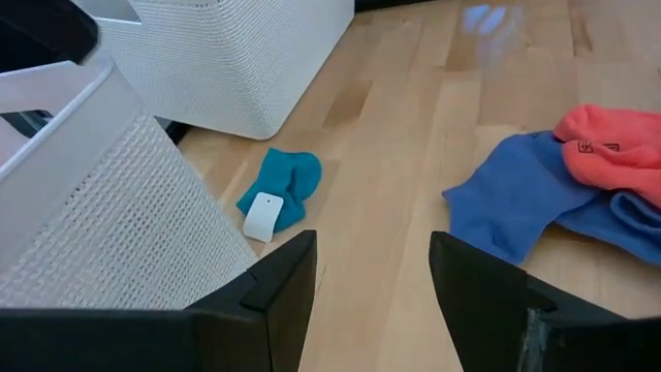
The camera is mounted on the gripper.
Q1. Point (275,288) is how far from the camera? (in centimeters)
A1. approx. 6.7 cm

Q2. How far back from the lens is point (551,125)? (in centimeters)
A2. approx. 32.7 cm

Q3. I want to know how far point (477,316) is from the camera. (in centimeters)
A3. approx. 7.4 cm

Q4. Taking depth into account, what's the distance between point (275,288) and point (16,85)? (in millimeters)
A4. approx. 244 mm

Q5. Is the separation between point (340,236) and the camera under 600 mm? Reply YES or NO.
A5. YES

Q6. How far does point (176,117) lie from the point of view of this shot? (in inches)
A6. approx. 18.7 in

